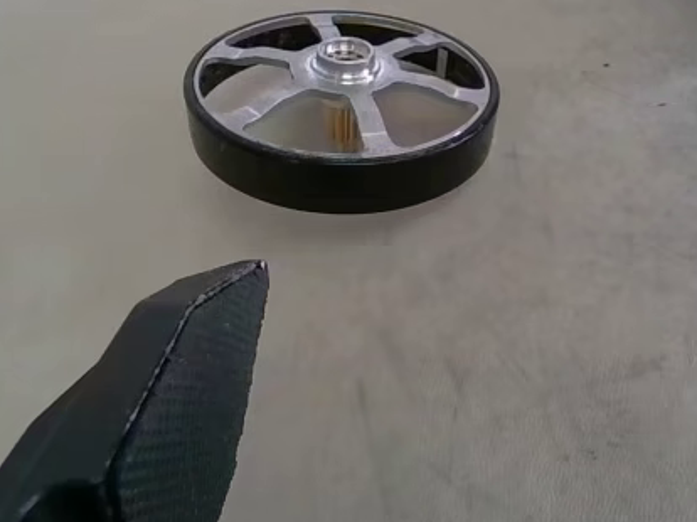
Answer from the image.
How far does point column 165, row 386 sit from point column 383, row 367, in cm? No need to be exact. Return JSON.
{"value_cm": 8}
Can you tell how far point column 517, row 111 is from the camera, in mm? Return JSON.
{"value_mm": 185}
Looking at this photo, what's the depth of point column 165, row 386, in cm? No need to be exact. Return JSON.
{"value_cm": 7}
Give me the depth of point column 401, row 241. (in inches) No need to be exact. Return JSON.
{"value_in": 7}
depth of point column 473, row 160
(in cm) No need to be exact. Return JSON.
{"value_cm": 16}
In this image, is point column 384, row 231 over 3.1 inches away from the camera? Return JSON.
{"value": true}
